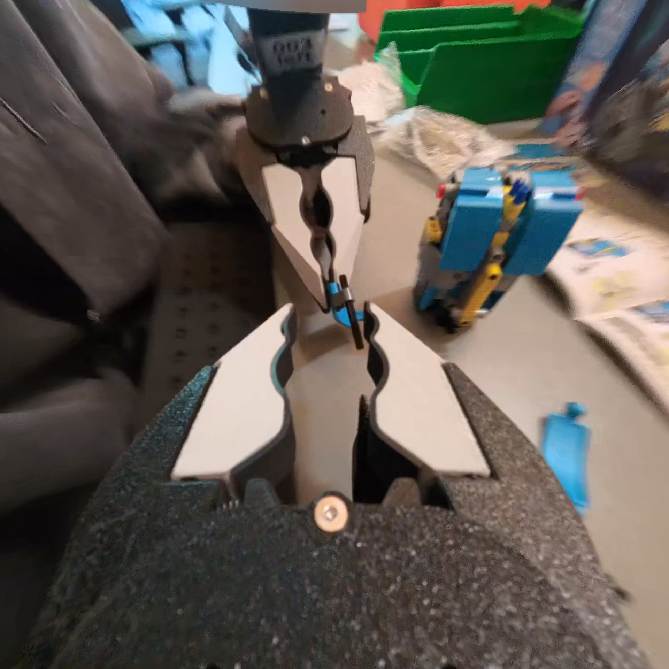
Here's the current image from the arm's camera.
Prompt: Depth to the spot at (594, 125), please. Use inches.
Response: ~15 inches

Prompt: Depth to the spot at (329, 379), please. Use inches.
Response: ~9 inches

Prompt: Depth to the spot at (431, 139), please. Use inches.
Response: ~14 inches

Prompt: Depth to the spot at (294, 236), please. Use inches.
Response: ~7 inches

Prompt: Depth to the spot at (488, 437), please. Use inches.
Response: ~3 inches

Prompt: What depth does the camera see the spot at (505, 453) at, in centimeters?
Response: ~7 centimeters

